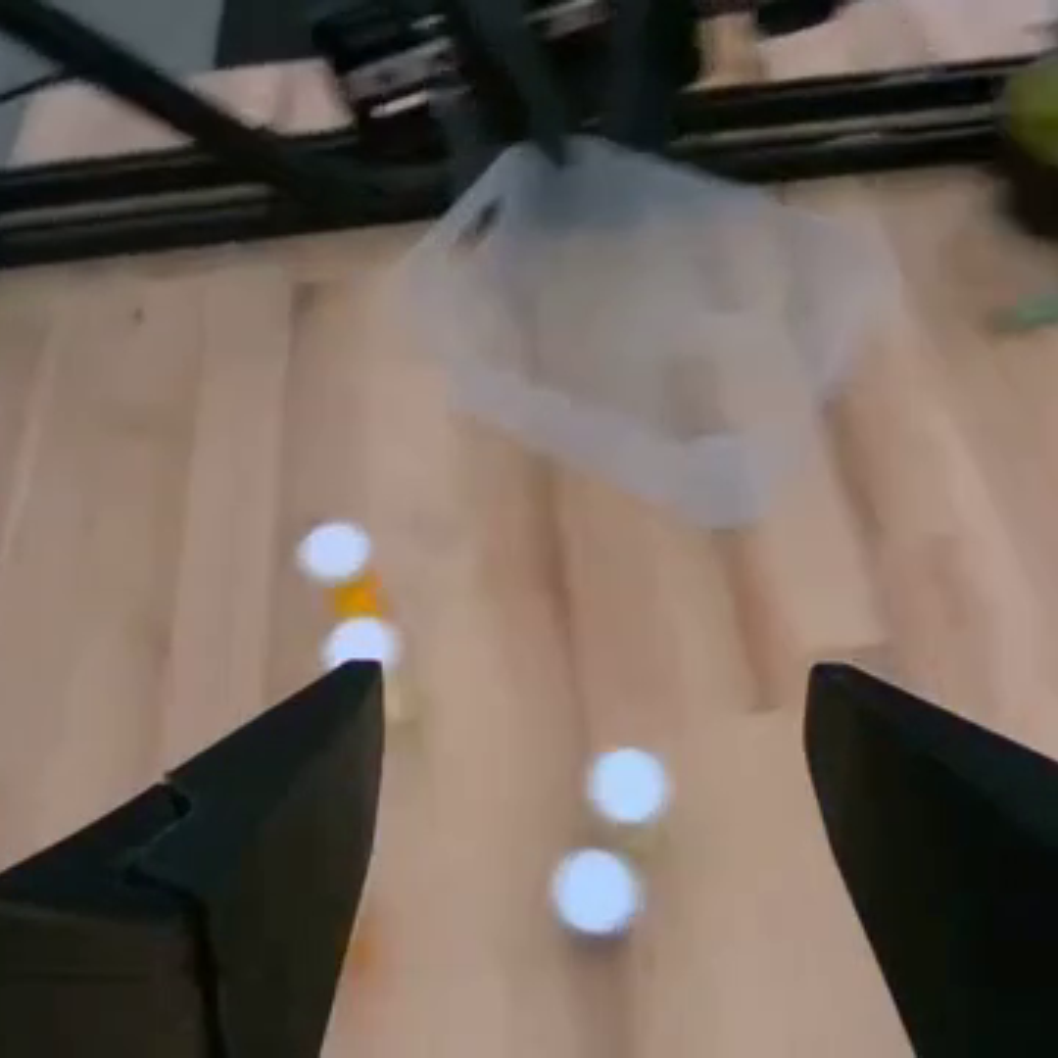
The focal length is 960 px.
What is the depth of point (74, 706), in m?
0.424
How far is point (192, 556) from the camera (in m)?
0.463
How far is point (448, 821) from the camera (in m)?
0.388
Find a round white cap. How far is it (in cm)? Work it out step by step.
Pixel: (592, 886)
Edges: (553, 893), (639, 893)
Span in the image = 639 - 553 = 86 px
Real span ≈ 2.8 cm
Distance from the camera = focal length · real span / span in the image = 960 · 2.8 / 86 = 31.3 cm
